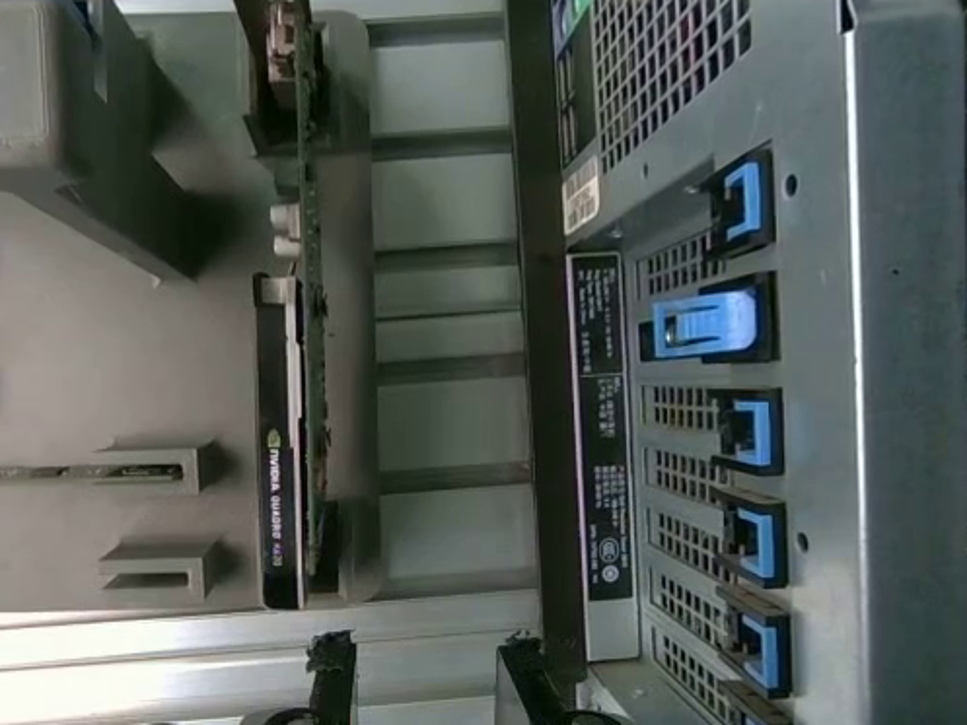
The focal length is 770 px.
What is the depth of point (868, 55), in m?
0.108
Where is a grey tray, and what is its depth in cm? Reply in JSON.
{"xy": [57, 356], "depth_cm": 27.3}
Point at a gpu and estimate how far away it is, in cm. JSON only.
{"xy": [294, 424], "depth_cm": 20.4}
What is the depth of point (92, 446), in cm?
27.5
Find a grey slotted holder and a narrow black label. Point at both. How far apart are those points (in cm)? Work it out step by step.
Grey slotted holder: pixel (362, 551), depth ~ 27.9 cm
Narrow black label: pixel (604, 434), depth ~ 26.4 cm
Offset in the image plane ~ 9.4 cm
Depth offset = 27.9 - 26.4 = 1.5 cm
Total distance = sqrt(offset in the image plane**2 + depth offset**2) = sqrt(9.4**2 + 1.5**2) = 9.5 cm
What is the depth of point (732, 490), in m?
0.150
